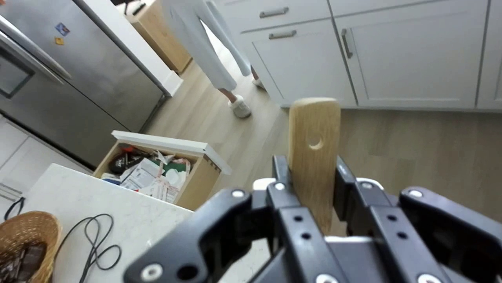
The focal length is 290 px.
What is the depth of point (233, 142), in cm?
205.3
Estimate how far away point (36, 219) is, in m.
0.733
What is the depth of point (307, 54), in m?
1.435
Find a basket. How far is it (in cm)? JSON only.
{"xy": [32, 228], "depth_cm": 73.3}
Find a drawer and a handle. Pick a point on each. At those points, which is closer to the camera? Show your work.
Drawer: pixel (250, 15), depth ≈ 137.1 cm
Handle: pixel (344, 30), depth ≈ 123.7 cm
Compare the depths: 123.7 < 137.1
Answer: handle
